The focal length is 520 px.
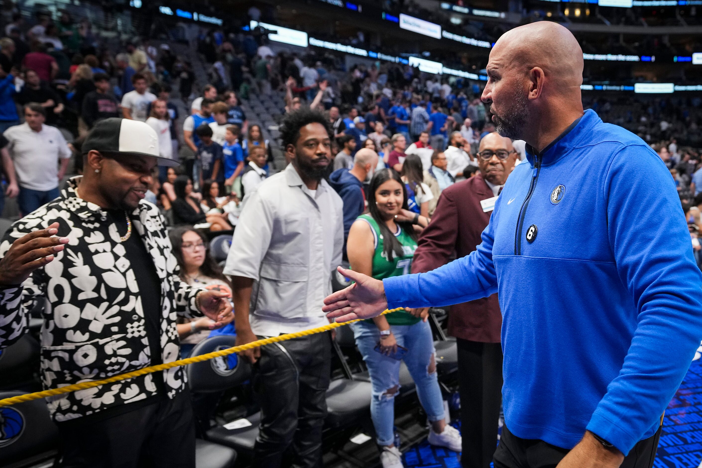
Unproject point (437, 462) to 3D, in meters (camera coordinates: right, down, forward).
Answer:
(0.53, 1.41, 3.18)

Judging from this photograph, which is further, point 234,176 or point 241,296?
point 234,176

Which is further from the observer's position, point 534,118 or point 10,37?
point 10,37

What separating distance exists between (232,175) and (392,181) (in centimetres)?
479

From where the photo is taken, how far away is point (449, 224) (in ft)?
8.85

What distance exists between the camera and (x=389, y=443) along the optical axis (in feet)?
9.98

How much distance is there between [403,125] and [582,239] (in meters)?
12.8

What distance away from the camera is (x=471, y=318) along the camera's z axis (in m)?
2.58

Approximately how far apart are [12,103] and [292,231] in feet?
18.5

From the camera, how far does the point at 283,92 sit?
15117mm

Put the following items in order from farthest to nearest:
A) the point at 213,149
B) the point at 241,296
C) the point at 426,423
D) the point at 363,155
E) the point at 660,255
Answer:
the point at 213,149 → the point at 363,155 → the point at 426,423 → the point at 241,296 → the point at 660,255

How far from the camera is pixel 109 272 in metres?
1.92

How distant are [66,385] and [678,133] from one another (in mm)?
35781

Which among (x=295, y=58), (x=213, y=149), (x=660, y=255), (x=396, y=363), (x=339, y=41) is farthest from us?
(x=339, y=41)

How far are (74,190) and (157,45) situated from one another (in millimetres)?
13671

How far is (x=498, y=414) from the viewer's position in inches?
104

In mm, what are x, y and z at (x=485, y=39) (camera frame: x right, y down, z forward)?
(8061, -11641, 30969)

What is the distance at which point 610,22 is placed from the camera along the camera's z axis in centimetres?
3522

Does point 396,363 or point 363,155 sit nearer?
point 396,363

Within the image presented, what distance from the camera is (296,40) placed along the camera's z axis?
20516 mm

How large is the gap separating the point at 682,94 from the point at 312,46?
1077 inches

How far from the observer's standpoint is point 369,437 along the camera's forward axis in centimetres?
351

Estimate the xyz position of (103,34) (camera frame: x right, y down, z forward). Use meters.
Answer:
(-6.18, -4.98, 12.90)
